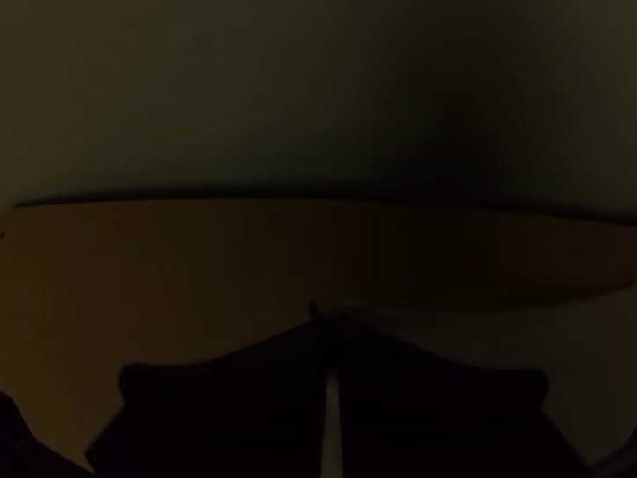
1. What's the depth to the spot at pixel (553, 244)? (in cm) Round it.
17 cm
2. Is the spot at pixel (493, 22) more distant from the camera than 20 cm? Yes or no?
no
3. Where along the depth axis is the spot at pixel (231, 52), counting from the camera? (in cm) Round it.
12 cm
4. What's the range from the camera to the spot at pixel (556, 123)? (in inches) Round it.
6 in
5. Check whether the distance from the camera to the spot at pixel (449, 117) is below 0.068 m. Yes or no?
no
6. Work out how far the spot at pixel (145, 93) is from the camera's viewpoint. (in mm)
129 mm
